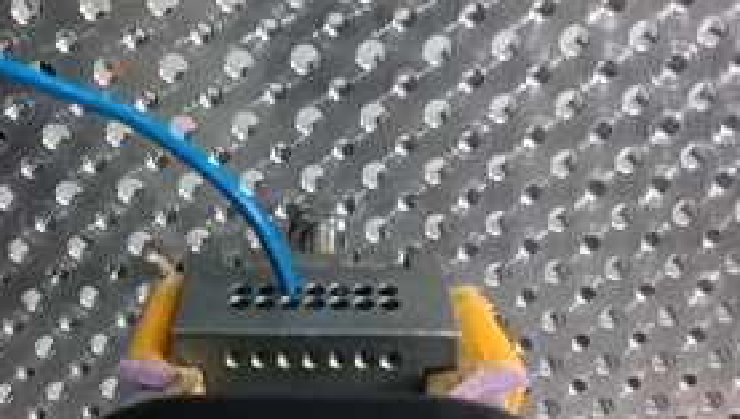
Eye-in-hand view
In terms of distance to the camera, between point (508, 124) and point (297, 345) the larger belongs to point (508, 124).
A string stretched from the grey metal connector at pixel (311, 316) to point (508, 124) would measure 5.7 inches.
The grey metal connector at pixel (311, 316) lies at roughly 5.0 inches from the camera.
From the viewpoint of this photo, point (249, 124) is 9.8 inches away.
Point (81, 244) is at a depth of 10.5 inches.
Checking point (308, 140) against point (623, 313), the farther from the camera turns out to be point (623, 313).
